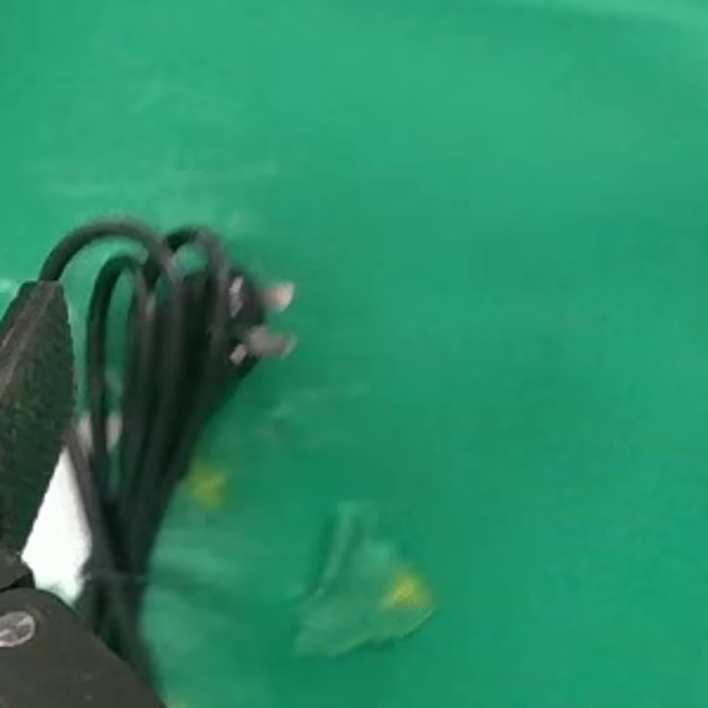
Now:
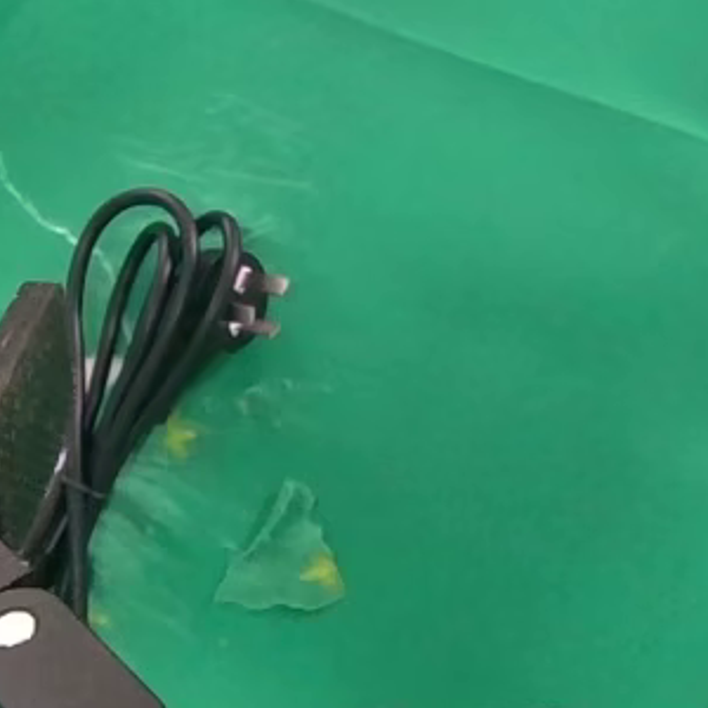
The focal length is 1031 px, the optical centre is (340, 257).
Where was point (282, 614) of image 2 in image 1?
[373, 647]
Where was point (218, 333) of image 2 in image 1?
[225, 366]
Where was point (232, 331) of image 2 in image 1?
[236, 358]
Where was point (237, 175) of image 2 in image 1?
[188, 175]
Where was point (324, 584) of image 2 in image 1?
[409, 604]
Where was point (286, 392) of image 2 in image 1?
[312, 407]
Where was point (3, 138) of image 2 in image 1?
out of view
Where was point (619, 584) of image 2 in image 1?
out of view
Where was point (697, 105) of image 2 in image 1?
out of view
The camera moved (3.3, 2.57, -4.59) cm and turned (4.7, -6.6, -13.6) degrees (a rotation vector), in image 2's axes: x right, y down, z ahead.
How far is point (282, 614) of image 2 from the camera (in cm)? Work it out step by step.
Match in image 1: (373, 647)
Lens distortion: small
With the camera's turn undone = (373, 647) rotated by (-4.7, 6.6, 13.6) degrees = (388, 760)
Parallax in y = 760 - 614 = 146 px
Pixels from centre = 760 - 257 = 503 px
Depth = (focal length × move down - pixels from centre × move ahead) / parallax = (1031 × 2.57 - 503 × (-4.59)) / 146 = (2649.67 - (-2308.77)) / 146 = 4958.44 / 146 = 34.0 cm
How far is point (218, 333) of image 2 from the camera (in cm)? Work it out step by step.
Match in image 1: (225, 366)
Lens distortion: small
With the camera's turn undone = (225, 366) rotated by (-4.7, 6.6, 13.6) degrees = (310, 434)
Parallax in y = 434 - 333 = 101 px
Pixels from centre = 434 - 257 = 177 px
Depth = (focal length × move down - pixels from centre × move ahead) / parallax = (1031 × 2.57 - 177 × (-4.59)) / 101 = (2649.67 - (-812.43)) / 101 = 3462.1 / 101 = 34.3 cm
